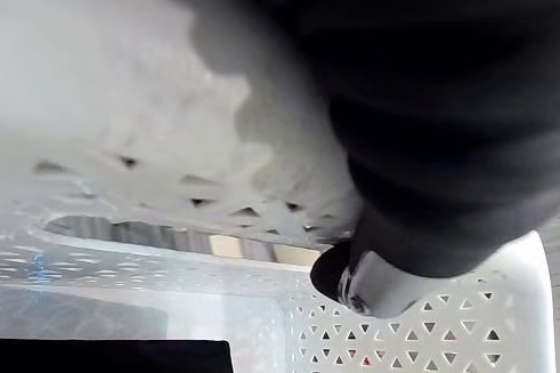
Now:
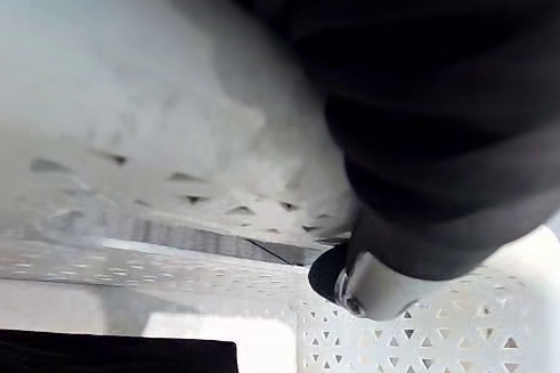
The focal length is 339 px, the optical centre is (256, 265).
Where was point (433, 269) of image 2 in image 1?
on the gripper
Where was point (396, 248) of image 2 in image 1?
on the gripper
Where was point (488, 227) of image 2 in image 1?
on the gripper
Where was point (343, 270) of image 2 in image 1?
on the gripper
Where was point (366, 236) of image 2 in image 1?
on the gripper
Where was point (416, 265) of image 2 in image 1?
on the gripper
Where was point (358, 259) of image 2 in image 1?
on the gripper
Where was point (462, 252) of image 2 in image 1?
on the gripper
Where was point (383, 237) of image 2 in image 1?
on the gripper
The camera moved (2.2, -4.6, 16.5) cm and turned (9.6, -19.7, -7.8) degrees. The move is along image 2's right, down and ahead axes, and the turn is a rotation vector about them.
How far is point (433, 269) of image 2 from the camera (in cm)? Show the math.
Match in image 1: it moves with the camera, so can't triangulate
Depth by eye ≈ 7.2 cm
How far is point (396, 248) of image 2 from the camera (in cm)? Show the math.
Match in image 1: it moves with the camera, so can't triangulate
Depth by eye ≈ 6.9 cm
